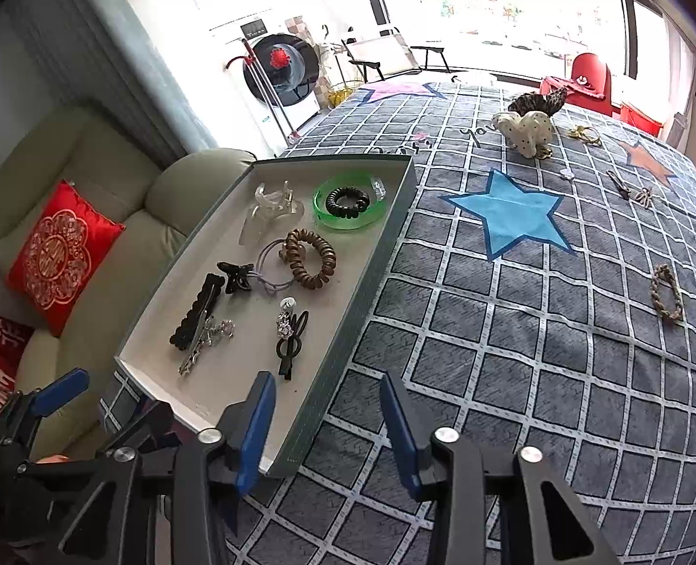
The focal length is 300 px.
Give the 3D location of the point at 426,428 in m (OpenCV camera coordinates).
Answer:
(0.024, 0.043, 0.079)

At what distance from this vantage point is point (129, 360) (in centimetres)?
22.9

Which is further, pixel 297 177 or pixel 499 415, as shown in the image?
pixel 297 177

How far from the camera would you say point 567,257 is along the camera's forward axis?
8.03 inches

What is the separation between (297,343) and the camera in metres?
0.21

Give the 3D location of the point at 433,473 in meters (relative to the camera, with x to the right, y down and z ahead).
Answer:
(0.024, 0.051, 0.066)

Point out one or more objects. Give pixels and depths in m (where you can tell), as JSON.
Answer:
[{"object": "spotted scrunchie", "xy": [529, 128], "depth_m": 0.266}, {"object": "shallow grey tray", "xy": [359, 308], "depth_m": 0.202}, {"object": "brown spiral tie", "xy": [310, 257]}, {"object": "green bangle", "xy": [340, 221]}, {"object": "charm", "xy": [291, 338], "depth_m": 0.215}, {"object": "braided bracelet", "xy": [668, 292]}]

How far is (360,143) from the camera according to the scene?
0.38 m

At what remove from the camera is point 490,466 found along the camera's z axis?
0.217 feet

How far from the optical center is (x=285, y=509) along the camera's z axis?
147 millimetres

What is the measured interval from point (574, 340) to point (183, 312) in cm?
34.5

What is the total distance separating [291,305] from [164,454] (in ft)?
0.53

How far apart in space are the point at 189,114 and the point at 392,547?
3.610 feet

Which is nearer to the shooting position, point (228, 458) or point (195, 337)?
point (228, 458)

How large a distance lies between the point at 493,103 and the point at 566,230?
324mm

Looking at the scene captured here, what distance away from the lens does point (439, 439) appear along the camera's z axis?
0.241 ft

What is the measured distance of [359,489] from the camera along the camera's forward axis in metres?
0.15
